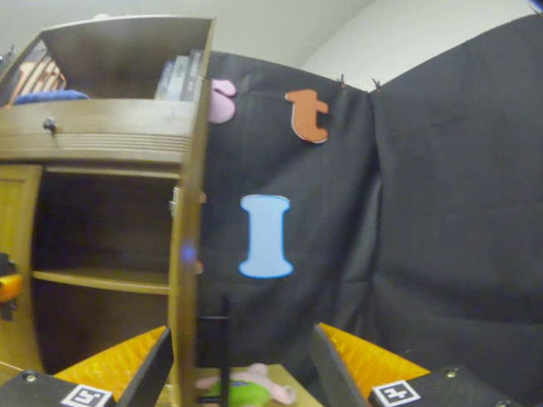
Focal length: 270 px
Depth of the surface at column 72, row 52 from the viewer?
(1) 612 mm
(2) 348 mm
(1) 612 mm
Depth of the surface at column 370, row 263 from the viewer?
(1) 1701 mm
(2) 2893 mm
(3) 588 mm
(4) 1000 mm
(4) 1000 mm
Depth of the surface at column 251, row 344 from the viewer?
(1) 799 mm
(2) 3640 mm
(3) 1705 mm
(1) 799 mm
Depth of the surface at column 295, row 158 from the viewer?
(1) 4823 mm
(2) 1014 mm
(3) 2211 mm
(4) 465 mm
(2) 1014 mm
